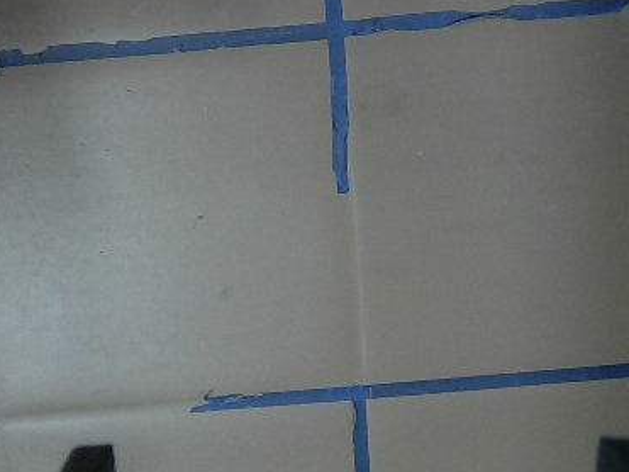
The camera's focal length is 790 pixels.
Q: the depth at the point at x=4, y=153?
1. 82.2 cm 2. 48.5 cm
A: 2
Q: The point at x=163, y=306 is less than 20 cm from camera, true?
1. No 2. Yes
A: 1
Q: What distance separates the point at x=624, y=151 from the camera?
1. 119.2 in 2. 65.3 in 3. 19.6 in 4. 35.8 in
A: 3
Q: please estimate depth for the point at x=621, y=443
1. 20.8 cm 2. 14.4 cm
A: 2
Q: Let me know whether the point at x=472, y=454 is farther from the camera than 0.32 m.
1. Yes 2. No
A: 1
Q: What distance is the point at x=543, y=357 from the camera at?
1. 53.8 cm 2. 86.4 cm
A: 1
